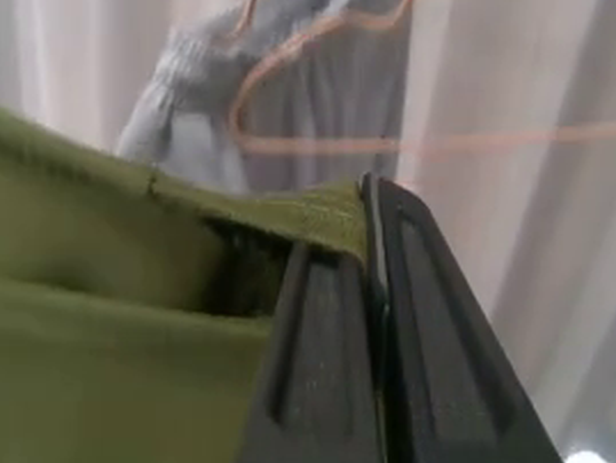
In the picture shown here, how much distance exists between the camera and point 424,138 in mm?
1205

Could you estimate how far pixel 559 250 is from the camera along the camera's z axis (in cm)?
120.5

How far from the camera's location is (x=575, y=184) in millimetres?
1147

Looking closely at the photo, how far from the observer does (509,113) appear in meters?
1.15

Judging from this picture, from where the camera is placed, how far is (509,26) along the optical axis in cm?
108.8

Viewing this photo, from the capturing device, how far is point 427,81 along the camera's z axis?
44.78 inches

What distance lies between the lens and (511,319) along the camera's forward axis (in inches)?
50.87

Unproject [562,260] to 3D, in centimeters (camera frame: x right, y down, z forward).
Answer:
(41.1, 4.6, 120.8)

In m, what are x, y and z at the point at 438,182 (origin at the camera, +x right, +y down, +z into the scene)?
(0.215, -0.082, 1.234)

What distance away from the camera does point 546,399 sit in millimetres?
1319

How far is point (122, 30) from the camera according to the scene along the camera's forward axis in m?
1.37

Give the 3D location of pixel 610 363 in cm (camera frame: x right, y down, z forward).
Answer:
(50.2, 21.8, 124.0)
